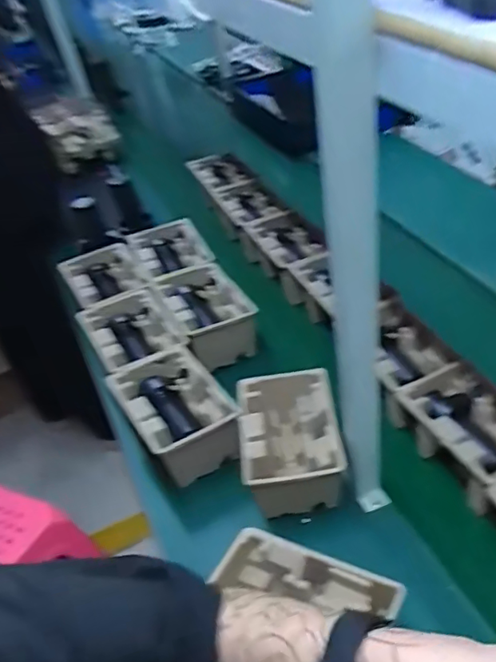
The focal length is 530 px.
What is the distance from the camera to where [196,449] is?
2.680ft

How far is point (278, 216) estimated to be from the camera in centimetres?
141.2

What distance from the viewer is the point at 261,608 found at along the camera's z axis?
1.010 feet

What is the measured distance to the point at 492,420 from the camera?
2.544 feet

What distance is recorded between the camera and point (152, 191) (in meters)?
1.71

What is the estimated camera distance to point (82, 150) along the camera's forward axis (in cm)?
209.4

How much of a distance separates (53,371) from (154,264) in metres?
0.89

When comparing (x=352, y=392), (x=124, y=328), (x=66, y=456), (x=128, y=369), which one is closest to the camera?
(x=352, y=392)

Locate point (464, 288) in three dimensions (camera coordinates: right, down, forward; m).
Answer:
(0.507, -0.093, 1.230)

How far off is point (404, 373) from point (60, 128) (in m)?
1.60

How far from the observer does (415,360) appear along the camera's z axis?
945 mm

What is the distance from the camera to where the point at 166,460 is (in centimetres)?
82.2

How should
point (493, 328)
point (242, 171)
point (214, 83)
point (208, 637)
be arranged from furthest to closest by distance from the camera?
point (214, 83) → point (242, 171) → point (493, 328) → point (208, 637)

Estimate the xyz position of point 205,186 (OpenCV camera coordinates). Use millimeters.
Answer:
(-96, -372, 1669)

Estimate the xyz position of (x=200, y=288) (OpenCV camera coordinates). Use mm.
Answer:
(-85, -71, 1177)

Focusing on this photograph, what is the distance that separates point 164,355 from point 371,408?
15.97 inches

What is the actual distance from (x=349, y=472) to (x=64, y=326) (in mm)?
1326

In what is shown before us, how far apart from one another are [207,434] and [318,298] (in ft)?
1.35

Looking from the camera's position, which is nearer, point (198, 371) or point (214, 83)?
point (198, 371)

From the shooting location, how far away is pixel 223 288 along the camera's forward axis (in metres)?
1.16

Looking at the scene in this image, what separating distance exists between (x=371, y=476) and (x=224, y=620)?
0.52 meters

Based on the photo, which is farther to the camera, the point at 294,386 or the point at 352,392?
the point at 294,386
